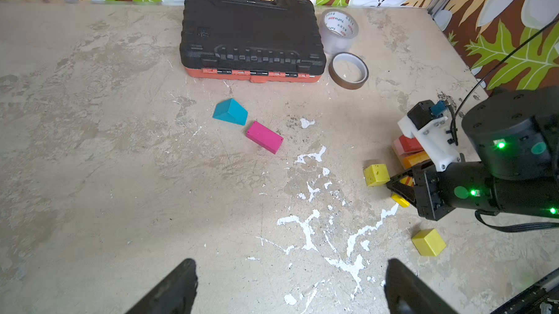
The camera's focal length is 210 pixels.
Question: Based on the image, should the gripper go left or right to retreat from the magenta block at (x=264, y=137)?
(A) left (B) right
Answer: (B)

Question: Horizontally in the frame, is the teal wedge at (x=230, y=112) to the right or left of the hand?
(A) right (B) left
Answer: (B)

